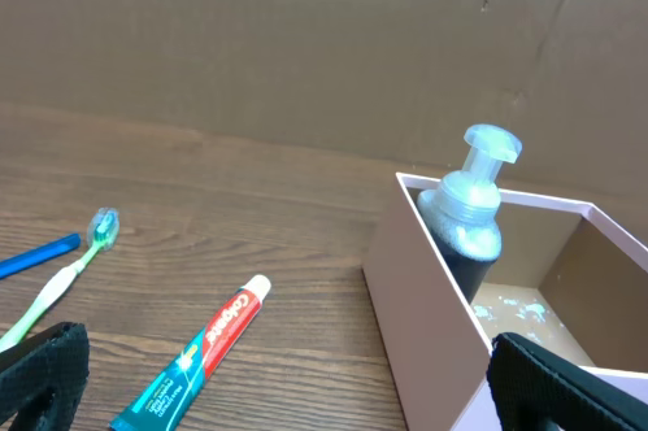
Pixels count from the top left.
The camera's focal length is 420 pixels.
How should I move — left/right, up/down — so the gripper aims at the toothpaste tube?
=> Left by 3 in; down by 6 in.
2.3 in forward along the gripper axis — would that still leave it short of the toothpaste tube? True or false?
=> True.
How far to the left or right of where the gripper is pointing is the box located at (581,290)?
=> Right by 10 in.
how far till the fingertips are even with the bottle
=> 7 in.
By how much should the gripper move forward to bring its tips level with the box?
=> 9 in.
Which side would I find the bottle on relative to my fingers, left or right?
=> Right.
